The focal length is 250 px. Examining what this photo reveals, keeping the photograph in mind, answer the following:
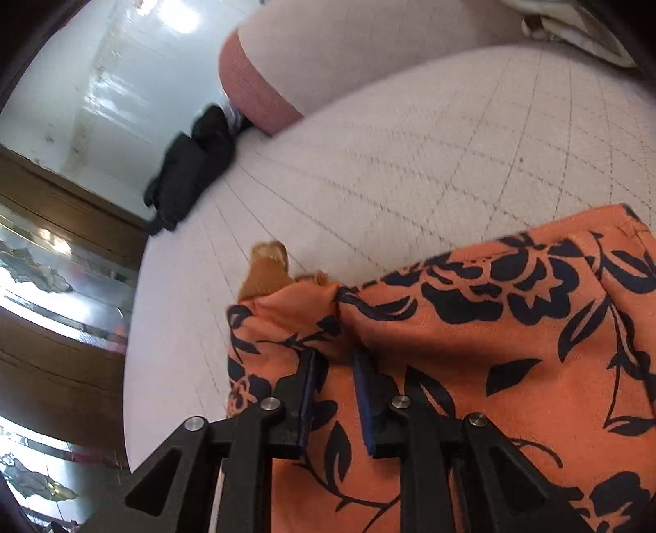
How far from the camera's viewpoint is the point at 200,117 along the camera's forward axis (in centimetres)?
33.2

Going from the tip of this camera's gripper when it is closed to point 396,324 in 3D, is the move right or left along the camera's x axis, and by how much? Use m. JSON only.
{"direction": "right", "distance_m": 0.024}

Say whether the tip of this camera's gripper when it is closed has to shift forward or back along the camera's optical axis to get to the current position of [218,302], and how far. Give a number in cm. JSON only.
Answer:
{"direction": "forward", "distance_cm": 11.2}

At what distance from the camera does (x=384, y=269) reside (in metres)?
0.14

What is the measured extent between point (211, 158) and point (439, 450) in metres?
0.43

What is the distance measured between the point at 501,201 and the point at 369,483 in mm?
160

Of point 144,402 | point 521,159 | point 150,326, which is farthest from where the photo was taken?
point 150,326

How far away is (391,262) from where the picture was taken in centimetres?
14.4

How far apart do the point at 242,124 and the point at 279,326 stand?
41.1 centimetres

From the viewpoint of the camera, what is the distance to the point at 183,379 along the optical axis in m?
0.24

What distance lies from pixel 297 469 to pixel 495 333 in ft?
0.35

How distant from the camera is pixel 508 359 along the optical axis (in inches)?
2.90

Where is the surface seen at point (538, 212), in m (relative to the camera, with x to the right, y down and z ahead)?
(0.113, -0.041, 0.098)

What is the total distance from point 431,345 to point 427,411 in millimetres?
26

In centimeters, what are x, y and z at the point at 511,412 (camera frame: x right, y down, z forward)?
(6.9, 4.8, 6.9)

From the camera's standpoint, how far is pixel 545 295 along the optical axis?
71 mm

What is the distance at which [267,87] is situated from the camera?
284mm

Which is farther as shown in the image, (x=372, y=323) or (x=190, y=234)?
(x=190, y=234)

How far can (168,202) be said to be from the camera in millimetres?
382

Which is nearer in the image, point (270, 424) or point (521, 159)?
point (270, 424)

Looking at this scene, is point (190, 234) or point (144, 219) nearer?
point (190, 234)

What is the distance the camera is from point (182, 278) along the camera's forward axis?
0.33 metres

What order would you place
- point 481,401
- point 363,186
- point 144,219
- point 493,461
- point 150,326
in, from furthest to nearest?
point 144,219, point 150,326, point 363,186, point 481,401, point 493,461

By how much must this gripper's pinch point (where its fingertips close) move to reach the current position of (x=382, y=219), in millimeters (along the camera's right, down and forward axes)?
(32, -81, 30)

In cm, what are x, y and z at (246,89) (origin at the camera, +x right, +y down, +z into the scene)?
(-14.0, -32.2, 29.8)

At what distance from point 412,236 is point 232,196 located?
0.28 meters

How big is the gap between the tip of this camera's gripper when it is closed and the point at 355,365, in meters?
0.03
